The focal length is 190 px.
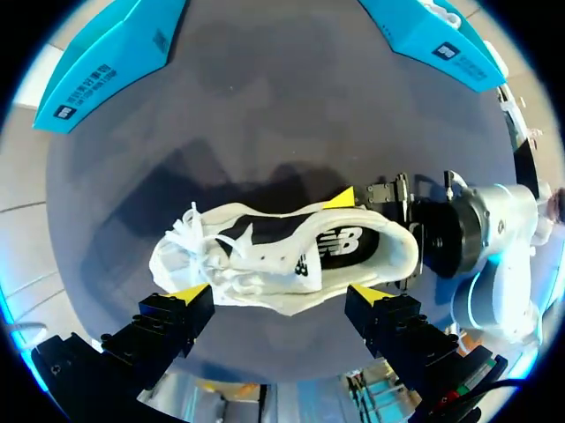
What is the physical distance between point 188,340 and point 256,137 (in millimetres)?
219

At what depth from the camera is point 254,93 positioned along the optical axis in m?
0.209

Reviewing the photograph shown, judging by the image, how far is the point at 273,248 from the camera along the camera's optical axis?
0.465ft

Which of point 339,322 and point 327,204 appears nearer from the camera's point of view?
point 327,204

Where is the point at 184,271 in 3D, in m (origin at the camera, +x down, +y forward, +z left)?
(0.061, 0.177, 0.104)

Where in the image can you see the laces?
(190, 242)

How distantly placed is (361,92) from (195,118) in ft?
0.784

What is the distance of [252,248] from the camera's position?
150 mm

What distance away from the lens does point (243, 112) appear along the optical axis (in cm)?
21.3

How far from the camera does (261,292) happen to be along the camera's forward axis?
5.82 inches

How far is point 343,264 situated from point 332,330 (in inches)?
5.82

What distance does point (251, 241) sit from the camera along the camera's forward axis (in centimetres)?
15.6

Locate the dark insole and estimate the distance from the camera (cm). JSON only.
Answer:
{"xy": [340, 248], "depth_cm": 19.8}

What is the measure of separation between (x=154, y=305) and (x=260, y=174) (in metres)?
0.187

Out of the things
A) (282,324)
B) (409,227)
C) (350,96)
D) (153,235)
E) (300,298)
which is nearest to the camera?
(300,298)

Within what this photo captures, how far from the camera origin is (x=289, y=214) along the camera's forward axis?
224 mm

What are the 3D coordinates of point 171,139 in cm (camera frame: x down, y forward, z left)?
(-10.7, 21.4, 15.3)

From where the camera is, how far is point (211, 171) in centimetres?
22.2

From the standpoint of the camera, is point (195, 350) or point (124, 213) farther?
point (195, 350)
